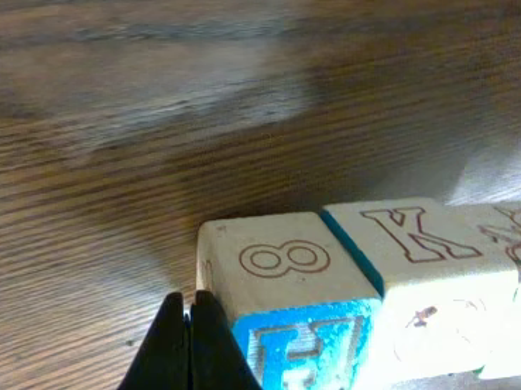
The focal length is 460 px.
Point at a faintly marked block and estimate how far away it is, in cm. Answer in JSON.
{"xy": [442, 274], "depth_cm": 8.9}
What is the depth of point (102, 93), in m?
0.09
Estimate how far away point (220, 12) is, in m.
0.09
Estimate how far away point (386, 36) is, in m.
0.11
